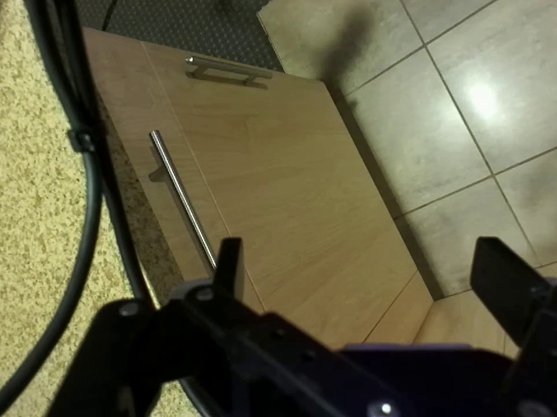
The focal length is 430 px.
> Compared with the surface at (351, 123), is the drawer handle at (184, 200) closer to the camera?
yes
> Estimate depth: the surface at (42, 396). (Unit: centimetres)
47.5
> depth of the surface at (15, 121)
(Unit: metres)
0.417
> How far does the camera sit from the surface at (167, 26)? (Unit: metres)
1.372
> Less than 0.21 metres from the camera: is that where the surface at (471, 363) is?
yes
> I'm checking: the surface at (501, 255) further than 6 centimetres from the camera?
yes
